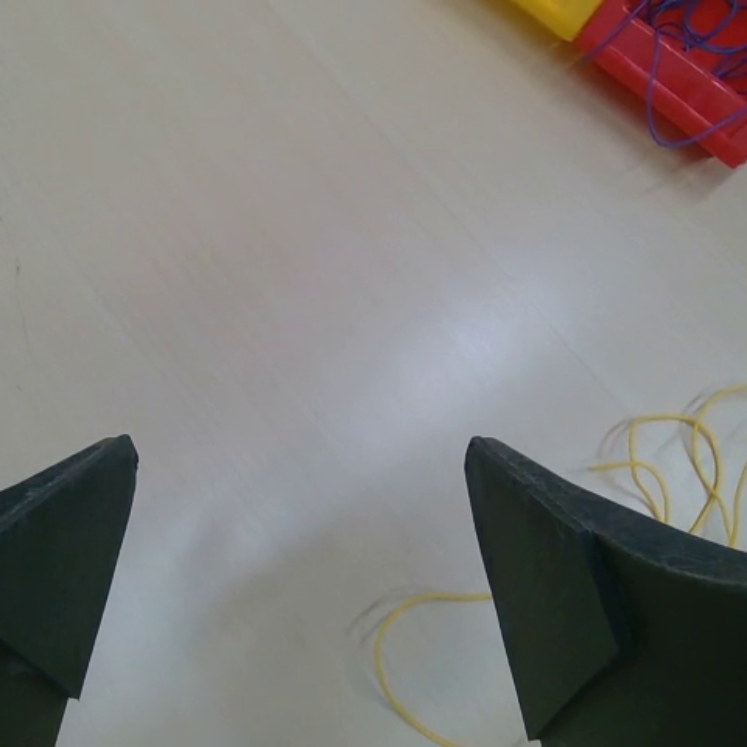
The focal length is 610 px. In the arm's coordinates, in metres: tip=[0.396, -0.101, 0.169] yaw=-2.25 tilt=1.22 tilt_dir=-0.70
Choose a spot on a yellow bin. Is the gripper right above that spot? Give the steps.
Yellow bin: pixel (570, 24)
Where the gripper would land: (294, 519)
Gap right in the image: about 0.155 m
Gap up in the image: about 0.274 m
Image right, in the arm's axes = (cos(yaw), sin(yaw)) = (cos(-2.25), sin(-2.25)) = (-0.628, -0.778)
Image up, in the arm's axes = (-sin(yaw), cos(yaw)) = (0.778, -0.628)
Move = gap right * image right + gap up * image up = 0.155 * (-0.628, -0.778) + 0.274 * (0.778, -0.628) = (0.116, -0.293) m
New position = tip + move = (0.396, -0.101) + (0.116, -0.293) = (0.512, -0.394) m
Distance to move = sqrt(0.116^2 + (-0.293)^2) = 0.315 m
Lined up (within 0.02 m)? 0.315 >= 0.02, so no
